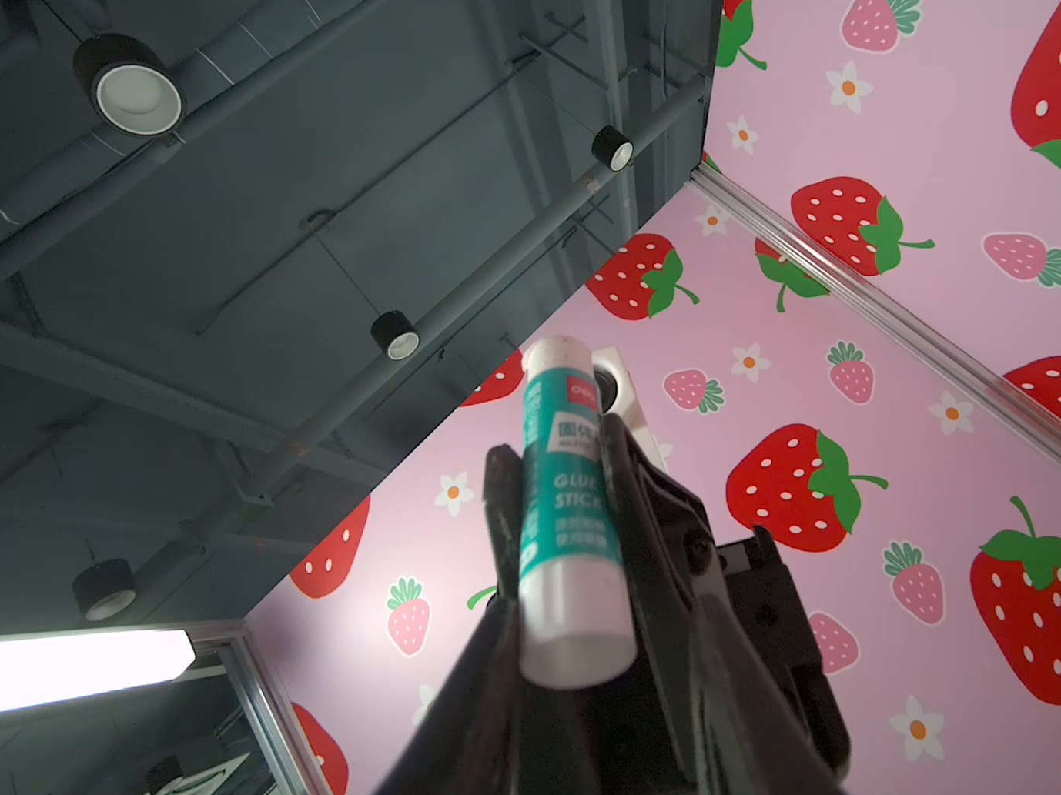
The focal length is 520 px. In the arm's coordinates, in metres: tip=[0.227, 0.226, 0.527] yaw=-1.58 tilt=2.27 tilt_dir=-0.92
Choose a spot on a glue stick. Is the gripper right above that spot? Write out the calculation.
Glue stick: pixel (577, 653)
Spot straight below the gripper: (606, 629)
Error right in the image ≈ -0.007 m
Error up in the image ≈ -0.013 m
Image right, in the arm's axes = (cos(yaw), sin(yaw)) = (cos(-1.58), sin(-1.58)) = (-0.009, -1.000)
Image up, in the arm's axes = (-sin(yaw), cos(yaw)) = (1.000, -0.009)
Move = error right × image right + error up × image up = -0.007 × (-0.009, -1.000) + (-0.013) × (1.000, -0.009) = (-0.013, 0.007) m
Goal = tip + move = (0.227, 0.226) + (-0.013, 0.007) = (0.214, 0.233) m
Distance to move = √((-0.013)² + 0.007²) = 0.015 m
Lined up (within 0.02 m)? 0.015 < 0.02, so yes
